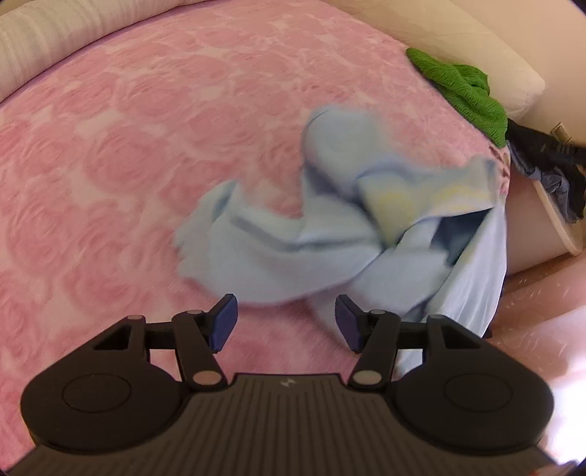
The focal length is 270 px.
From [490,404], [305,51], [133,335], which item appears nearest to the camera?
[490,404]

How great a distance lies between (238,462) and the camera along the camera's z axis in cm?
3.7

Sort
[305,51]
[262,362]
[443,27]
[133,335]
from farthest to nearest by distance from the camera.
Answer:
[443,27]
[305,51]
[262,362]
[133,335]

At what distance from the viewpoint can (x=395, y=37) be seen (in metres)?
0.730

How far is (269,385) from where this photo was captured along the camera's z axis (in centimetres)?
6.0

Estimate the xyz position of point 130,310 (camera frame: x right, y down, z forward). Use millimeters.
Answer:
(-156, 73, 233)

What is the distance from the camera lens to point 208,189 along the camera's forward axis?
31.5cm

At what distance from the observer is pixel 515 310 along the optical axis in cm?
70.9

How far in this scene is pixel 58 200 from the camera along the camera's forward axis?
0.252 metres

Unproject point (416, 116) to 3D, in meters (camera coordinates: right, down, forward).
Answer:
(0.281, -0.263, 0.512)

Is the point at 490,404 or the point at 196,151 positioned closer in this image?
the point at 490,404

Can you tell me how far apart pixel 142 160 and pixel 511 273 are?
1.308 metres

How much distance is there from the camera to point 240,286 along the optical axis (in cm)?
25.4

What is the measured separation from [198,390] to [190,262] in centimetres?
21.7

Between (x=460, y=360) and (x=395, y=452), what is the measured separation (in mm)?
37

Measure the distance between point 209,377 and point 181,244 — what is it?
22.8 centimetres

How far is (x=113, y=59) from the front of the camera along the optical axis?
376mm

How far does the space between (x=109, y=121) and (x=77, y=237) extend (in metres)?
0.187

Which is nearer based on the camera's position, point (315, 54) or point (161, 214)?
point (161, 214)

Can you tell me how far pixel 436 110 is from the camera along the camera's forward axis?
21.81 inches

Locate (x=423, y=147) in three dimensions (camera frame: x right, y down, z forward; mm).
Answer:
(261, -171, 462)

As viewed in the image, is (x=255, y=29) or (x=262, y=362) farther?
(x=255, y=29)

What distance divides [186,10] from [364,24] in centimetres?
59.2
